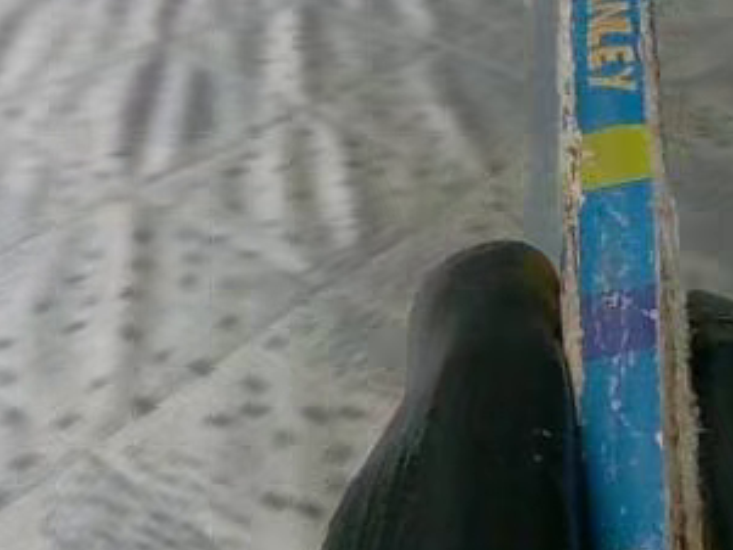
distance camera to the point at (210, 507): 29.1 cm
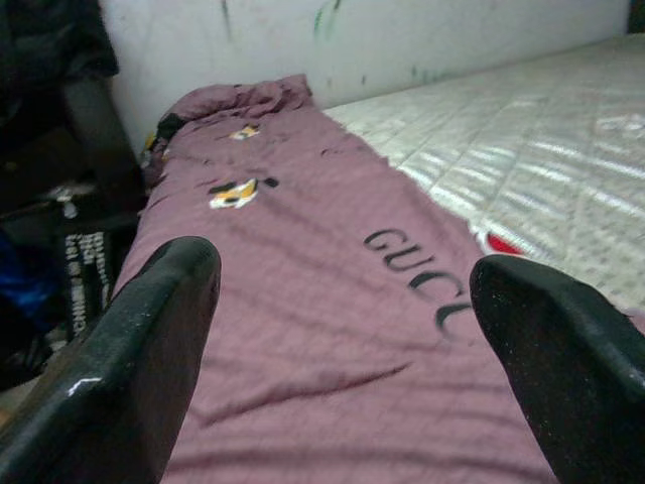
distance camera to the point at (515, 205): 52.5 cm
